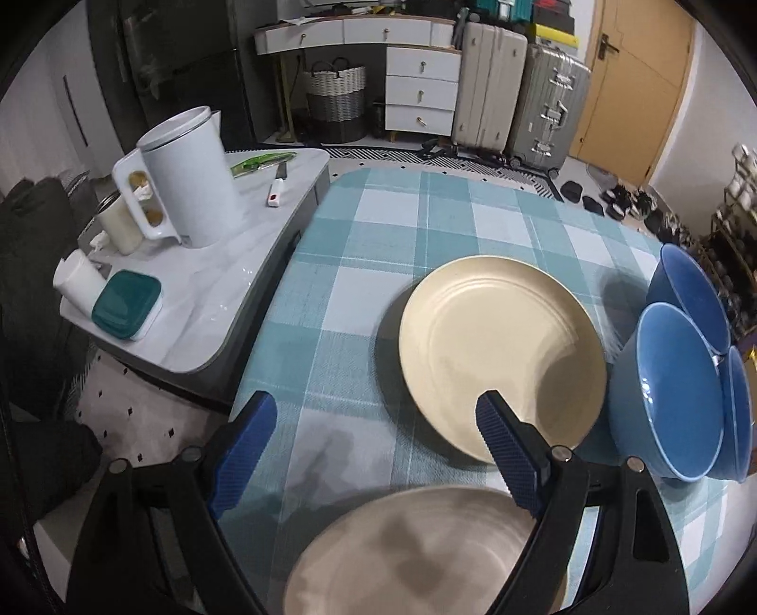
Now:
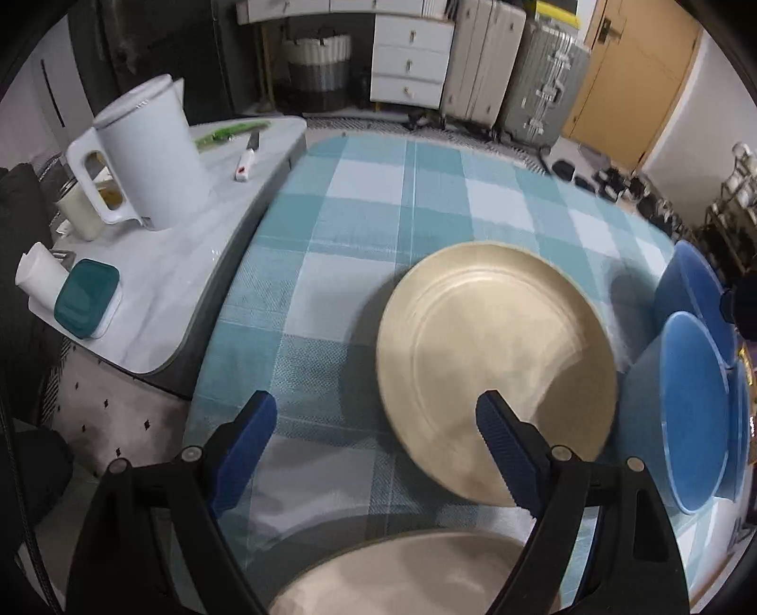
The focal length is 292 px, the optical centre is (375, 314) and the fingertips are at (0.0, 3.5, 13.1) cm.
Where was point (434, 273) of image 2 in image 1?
[444, 281]
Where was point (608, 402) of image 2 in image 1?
[599, 387]
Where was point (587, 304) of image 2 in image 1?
[579, 305]
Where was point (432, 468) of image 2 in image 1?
[450, 436]
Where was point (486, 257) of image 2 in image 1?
[488, 267]
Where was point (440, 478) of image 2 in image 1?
[457, 444]
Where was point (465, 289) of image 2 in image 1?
[471, 294]
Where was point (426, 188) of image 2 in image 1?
[438, 212]
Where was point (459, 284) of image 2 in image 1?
[466, 289]
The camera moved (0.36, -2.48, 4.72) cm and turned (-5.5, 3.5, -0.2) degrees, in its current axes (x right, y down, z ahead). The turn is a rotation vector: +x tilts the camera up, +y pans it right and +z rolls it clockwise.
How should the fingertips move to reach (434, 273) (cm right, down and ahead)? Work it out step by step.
Same point in image 1: (444, 281)
Lens distortion: small
Without the rotation = (444, 281) rotated by (5.5, -3.5, 0.2) degrees = (426, 253)
Disparity in y = 253 - 273 = -20 px
Pixels from centre = 253 - 314 = -61 px
Depth = (focal length × move down - pixels from centre × move ahead) / disparity = (292 × (-2.48) - (-61) × 4.72) / (-20) = (-724.16 - (-287.92)) / (-20) = -436.24 / (-20) = 21.8 cm
Right of the camera = (x - centre x) × depth / focal length = (434 - 375) × 21.8 / 292 = 4.4 cm
Down from the camera = (y - centre y) × depth / focal length = (273 - 314) × 21.8 / 292 = -3.1 cm
Offset = (right, down, depth) - fingertips = (4.4, -3.1, 21.8) - (0.0, 3.5, 13.1) = (4.4, -6.6, 8.7) cm
Between the fingers? no
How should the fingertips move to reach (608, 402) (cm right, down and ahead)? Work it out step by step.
Same point in image 1: (599, 387)
Lens distortion: too large to triangulate
Estimated depth ≈ 16.4 cm
Right of the camera ≈ 18.0 cm
Down from the camera ≈ 6.8 cm
Offset = (right, down, depth) - fingertips = (18.0, 6.8, 16.4) - (0.0, 3.5, 13.1) = (18.0, 3.3, 3.3) cm
Between the fingers? no
